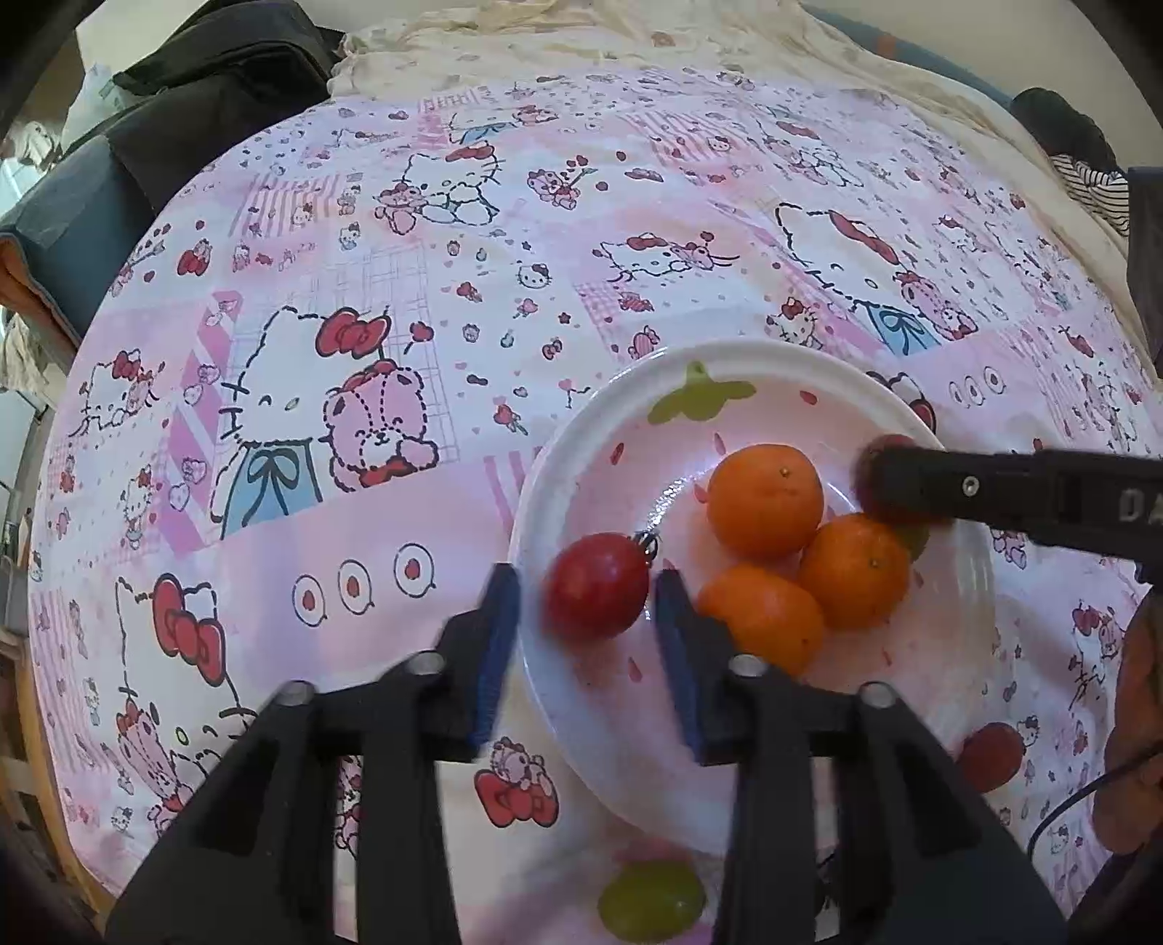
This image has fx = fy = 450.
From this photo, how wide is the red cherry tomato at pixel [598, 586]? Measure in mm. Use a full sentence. The span of the red cherry tomato at pixel [598, 586] from edge to edge is 26 millimetres.
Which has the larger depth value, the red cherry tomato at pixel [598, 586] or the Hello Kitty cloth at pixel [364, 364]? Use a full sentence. For the red cherry tomato at pixel [598, 586] versus the Hello Kitty cloth at pixel [364, 364], the deeper object is the Hello Kitty cloth.
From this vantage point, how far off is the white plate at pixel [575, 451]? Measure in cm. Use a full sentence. Seen from the camera, the white plate at pixel [575, 451] lies at a depth of 15.6 centimetres.
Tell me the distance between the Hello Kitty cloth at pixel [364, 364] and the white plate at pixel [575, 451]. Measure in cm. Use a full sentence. Measured in 3D, the distance from the Hello Kitty cloth at pixel [364, 364] to the white plate at pixel [575, 451] is 10.3 centimetres.
